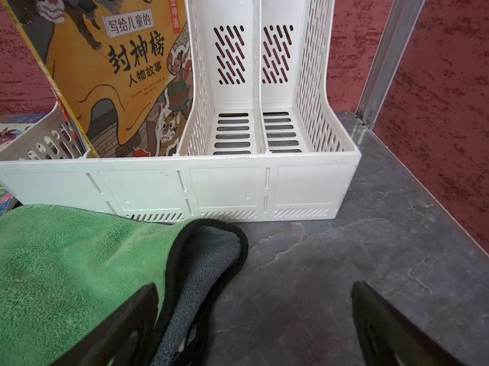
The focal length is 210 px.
To reach the green cloth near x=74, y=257, the hand has to go left.
The gripper's remaining advance to be level with the green cloth is seven centimetres.
